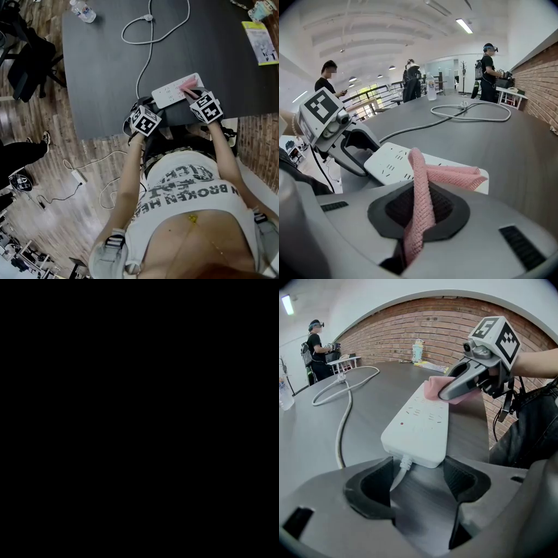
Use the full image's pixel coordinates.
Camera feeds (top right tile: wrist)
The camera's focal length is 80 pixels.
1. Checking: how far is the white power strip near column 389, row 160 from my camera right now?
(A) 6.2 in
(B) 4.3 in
(A)
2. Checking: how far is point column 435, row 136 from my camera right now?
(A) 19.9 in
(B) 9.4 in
(B)
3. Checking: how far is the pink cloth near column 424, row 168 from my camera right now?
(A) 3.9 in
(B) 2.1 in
(A)
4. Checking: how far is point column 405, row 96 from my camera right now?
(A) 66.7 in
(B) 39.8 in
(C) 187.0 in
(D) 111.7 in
(B)
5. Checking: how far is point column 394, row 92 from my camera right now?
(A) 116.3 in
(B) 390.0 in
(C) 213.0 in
(A)
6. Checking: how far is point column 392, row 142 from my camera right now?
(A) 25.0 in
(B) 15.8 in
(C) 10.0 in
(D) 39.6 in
(C)
